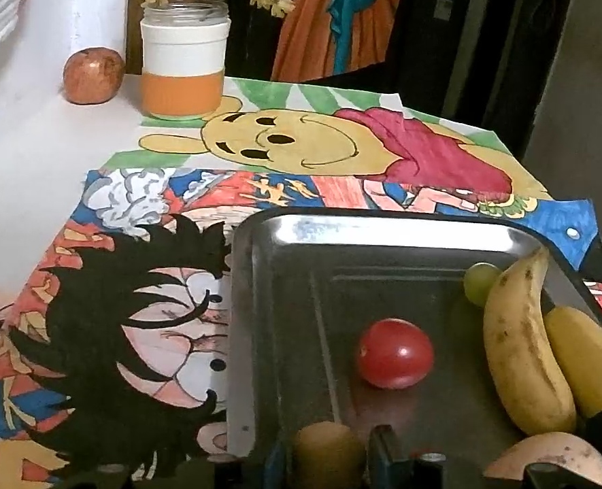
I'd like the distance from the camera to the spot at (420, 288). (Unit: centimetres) 26.9 centimetres
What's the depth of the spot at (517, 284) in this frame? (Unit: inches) 9.0 inches
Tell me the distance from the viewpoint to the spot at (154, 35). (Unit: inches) 16.1 inches
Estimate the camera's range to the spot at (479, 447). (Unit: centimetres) 18.3 centimetres
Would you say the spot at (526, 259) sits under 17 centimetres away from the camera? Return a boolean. false
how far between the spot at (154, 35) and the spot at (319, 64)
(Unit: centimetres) 64.0 centimetres
